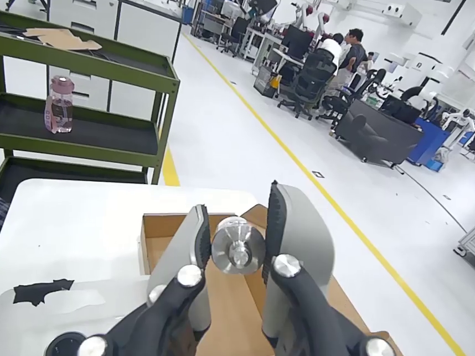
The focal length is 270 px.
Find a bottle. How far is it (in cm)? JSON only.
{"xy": [58, 106], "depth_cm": 99.9}
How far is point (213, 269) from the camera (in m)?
0.557
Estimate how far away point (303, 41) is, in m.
4.162
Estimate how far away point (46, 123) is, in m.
1.008
